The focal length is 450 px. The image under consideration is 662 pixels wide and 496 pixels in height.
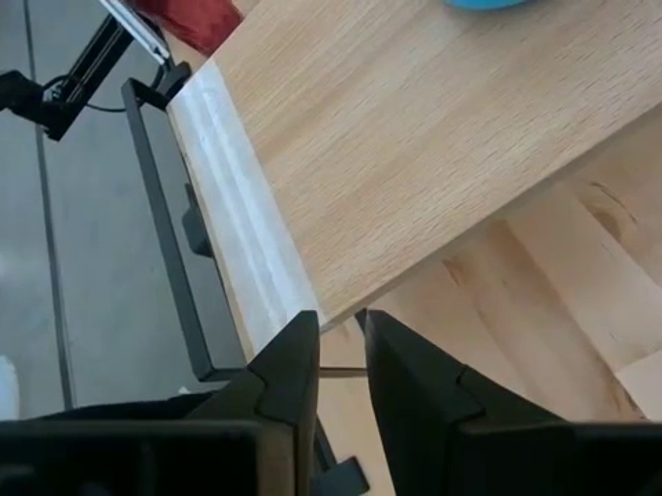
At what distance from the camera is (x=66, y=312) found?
2.217 meters

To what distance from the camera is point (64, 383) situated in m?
2.101

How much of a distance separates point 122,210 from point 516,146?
223.5cm

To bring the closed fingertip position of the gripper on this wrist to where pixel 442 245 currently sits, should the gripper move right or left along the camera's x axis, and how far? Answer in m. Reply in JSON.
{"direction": "right", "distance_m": 0.037}

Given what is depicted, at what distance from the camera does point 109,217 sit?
2168 mm

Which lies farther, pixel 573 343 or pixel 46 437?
pixel 573 343

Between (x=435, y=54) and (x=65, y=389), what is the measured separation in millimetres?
2435

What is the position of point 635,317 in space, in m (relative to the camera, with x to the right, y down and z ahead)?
(0.169, 0.039, 0.258)

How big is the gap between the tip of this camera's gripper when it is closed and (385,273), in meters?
0.076

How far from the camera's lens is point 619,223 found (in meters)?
0.271

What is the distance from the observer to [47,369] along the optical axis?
2.205 meters

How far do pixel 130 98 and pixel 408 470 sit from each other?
269 millimetres

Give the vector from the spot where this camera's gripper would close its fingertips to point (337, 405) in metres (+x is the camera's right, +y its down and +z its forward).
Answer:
(0.000, 0.102, 0.234)

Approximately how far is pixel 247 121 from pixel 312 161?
0.058 meters

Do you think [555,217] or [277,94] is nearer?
[277,94]

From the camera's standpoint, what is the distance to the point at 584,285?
10.79 inches

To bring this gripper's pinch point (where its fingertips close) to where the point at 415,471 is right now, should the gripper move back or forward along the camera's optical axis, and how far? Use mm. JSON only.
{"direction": "back", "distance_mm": 36}

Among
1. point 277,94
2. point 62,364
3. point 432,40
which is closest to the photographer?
point 432,40

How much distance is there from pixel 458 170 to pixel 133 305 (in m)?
1.989

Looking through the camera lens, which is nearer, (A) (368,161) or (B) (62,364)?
(A) (368,161)

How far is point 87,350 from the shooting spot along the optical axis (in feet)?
6.721

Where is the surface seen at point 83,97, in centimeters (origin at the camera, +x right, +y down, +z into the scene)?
(-40.2, -24.5, 70.4)

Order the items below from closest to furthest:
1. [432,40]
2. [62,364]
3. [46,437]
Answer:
1. [46,437]
2. [432,40]
3. [62,364]

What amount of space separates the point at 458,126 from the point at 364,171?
0.043 metres

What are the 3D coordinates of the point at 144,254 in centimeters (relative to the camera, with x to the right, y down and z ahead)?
(-83.0, 2.7, 194.5)

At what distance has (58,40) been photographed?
8.739ft

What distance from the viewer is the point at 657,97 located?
146 mm
